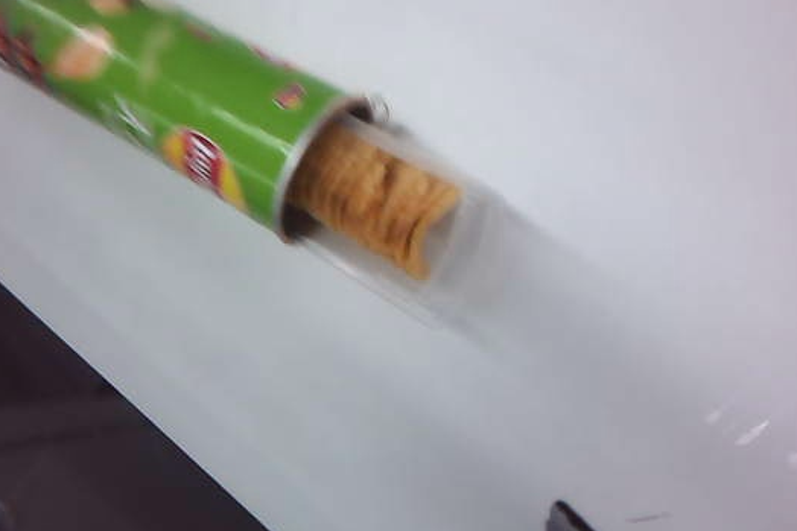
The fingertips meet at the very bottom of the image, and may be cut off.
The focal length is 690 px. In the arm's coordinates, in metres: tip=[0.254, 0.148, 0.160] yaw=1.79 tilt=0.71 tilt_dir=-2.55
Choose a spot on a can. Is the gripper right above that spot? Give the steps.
Can: at (196, 95)
Where the gripper would land: (479, 373)
Error right in the picture ≈ -0.101 m
Error up in the picture ≈ 0.112 m
Picture right, in the arm's axes = (cos(yaw), sin(yaw)) = (cos(1.79), sin(1.79)) = (-0.217, 0.976)
Picture up, in the arm's axes = (-sin(yaw), cos(yaw)) = (-0.976, -0.217)
Move = error right · picture right + error up · picture up = -0.101 · (-0.217, 0.976) + 0.112 · (-0.976, -0.217) = (-0.087, -0.123) m
Target = tip + move = (0.254, 0.148) + (-0.087, -0.123) = (0.167, 0.025) m
Distance to move = √((-0.087)² + (-0.123)²) = 0.151 m
Lined up (within 0.02 m)? 0.151 ≥ 0.02, so no
